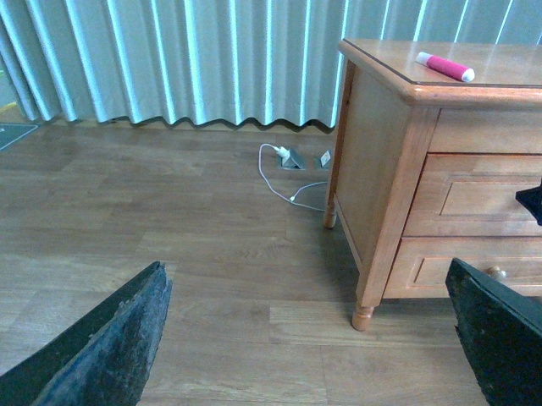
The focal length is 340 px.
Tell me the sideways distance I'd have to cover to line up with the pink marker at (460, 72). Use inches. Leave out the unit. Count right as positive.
8.9
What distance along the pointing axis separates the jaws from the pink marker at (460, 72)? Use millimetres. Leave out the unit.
366
